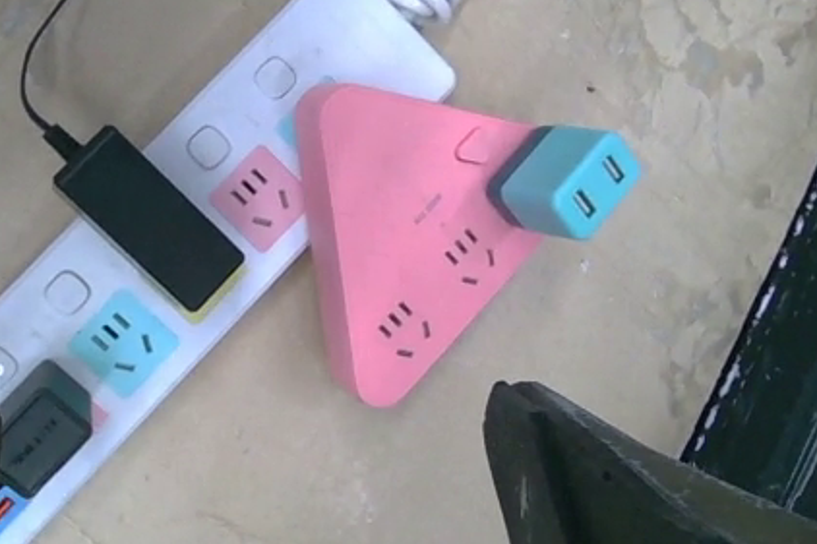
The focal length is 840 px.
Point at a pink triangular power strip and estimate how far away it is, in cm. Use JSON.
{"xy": [417, 248], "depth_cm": 34.5}
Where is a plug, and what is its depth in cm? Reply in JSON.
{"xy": [558, 186], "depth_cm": 31.0}
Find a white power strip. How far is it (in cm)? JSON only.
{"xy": [337, 39], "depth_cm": 36.0}
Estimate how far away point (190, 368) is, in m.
0.353
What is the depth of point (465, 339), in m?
0.407
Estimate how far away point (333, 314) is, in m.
0.352
